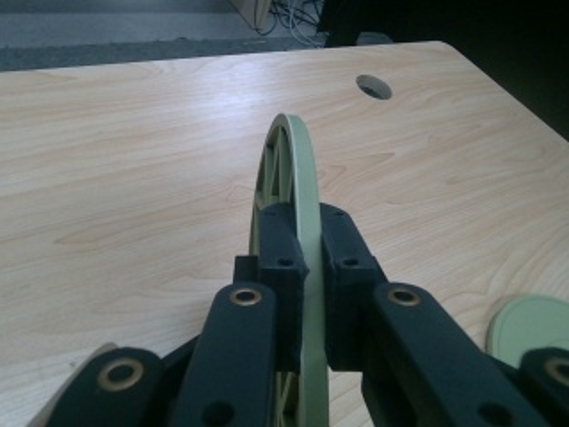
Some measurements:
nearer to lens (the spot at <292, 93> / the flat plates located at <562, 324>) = flat plates located at <562, 324>
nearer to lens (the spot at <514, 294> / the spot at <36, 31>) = spot at <514, 294>
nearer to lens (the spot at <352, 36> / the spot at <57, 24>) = spot at <57, 24>
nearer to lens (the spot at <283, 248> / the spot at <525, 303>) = spot at <283, 248>
